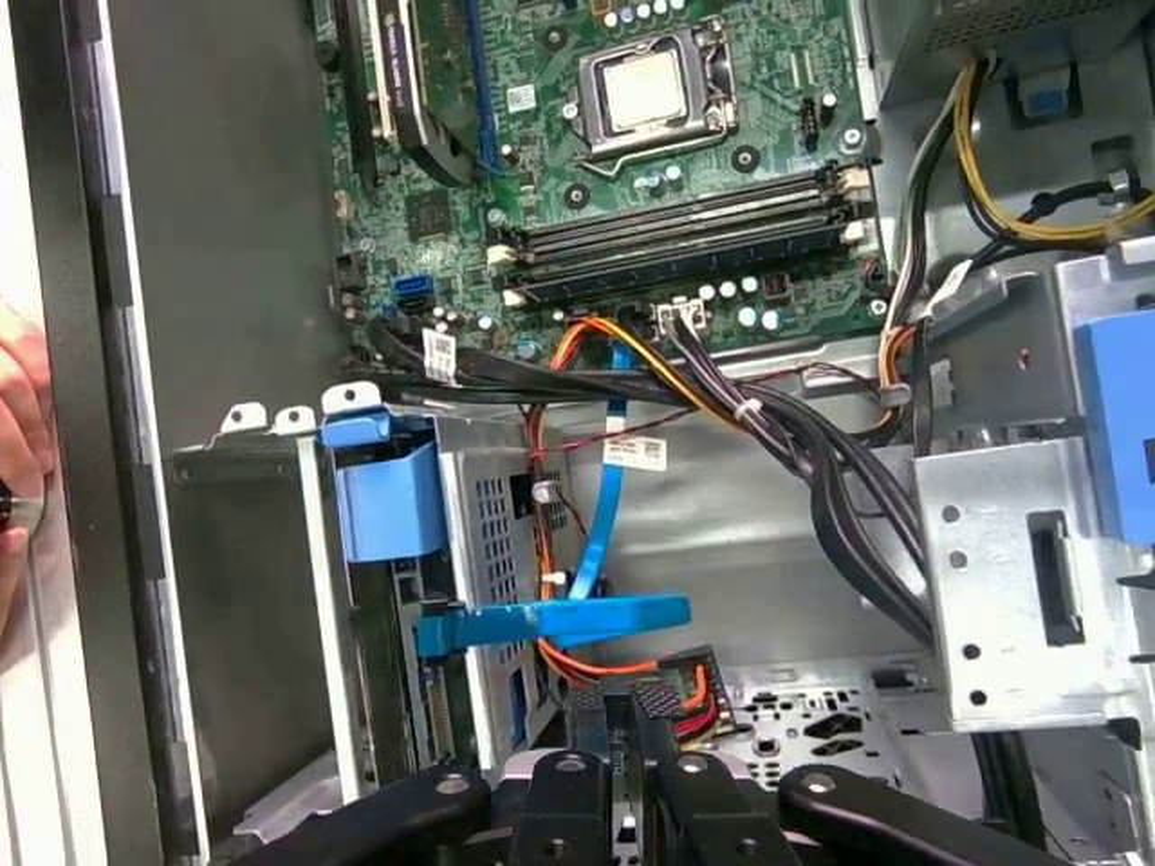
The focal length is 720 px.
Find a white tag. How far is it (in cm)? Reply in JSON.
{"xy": [636, 451], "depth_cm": 27.7}
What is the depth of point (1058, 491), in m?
0.150
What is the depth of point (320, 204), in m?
0.339
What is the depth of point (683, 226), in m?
0.305
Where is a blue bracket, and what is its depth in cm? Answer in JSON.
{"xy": [643, 614], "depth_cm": 16.7}
